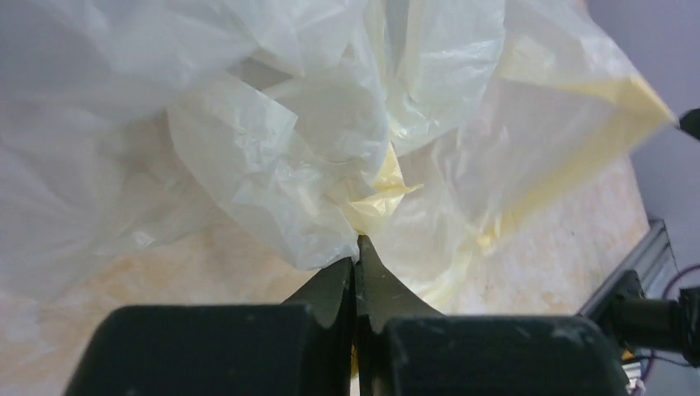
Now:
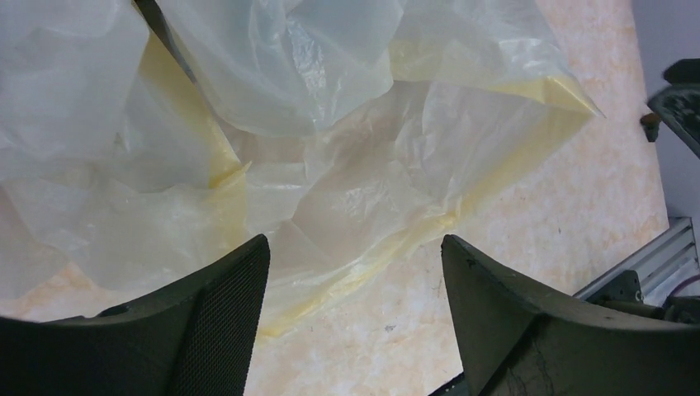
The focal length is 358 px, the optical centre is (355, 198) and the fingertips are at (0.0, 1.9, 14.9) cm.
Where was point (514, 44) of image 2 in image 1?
[595, 41]
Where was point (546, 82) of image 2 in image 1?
[626, 81]
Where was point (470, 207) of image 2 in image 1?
[512, 222]
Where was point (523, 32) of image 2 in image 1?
[598, 30]
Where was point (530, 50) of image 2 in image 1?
[609, 49]
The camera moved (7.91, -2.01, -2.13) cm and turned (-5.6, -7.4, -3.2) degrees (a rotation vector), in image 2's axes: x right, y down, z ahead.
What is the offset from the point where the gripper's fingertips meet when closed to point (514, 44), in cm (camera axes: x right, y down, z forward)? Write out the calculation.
In image 1: (595, 41)
Lens distortion: small
Without the rotation = (595, 41) rotated by (5.6, 7.4, 3.2) degrees = (696, -6)
Parallax in x = 696 - 514 = 182 px
Pixels from centre = 696 - 355 = 341 px
Depth = (focal length × move right - pixels from centre × move ahead) / parallax = (358 × 7.91 - 341 × (-2.13)) / 182 = (2831.78 - (-726.33)) / 182 = 3558.11 / 182 = 19.6 cm
Right of the camera = (x - centre x) × depth / focal length = (514 - 355) × 19.6 / 358 = 8.7 cm
Down from the camera = (y - centre y) × depth / focal length = (44 - 198) × 19.6 / 358 = -8.4 cm
From the fingertips = (right, down, depth) - fingertips = (8.7, -8.4, 19.6) - (0.0, 1.9, 14.9) = (8.7, -10.3, 4.7) cm
If I closed now, would that point be between the fingertips? no
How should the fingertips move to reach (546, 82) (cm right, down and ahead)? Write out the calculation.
In image 1: (626, 81)
Lens distortion: small
Without the rotation = (626, 81) rotated by (5.6, 7.4, 3.2) degrees = (729, 43)
Parallax in x = 729 - 546 = 183 px
Pixels from centre = 729 - 355 = 374 px
Depth = (focal length × move right - pixels from centre × move ahead) / parallax = (358 × 7.91 - 374 × (-2.13)) / 183 = (2831.78 - (-796.62)) / 183 = 3628.4 / 183 = 19.8 cm
Right of the camera ≈ 10.7 cm
Down from the camera ≈ -6.5 cm
From the fingertips = (right, down, depth) - fingertips = (10.7, -6.5, 19.8) - (0.0, 1.9, 14.9) = (10.7, -8.4, 4.9) cm
If I closed now, would that point be between the fingertips? no
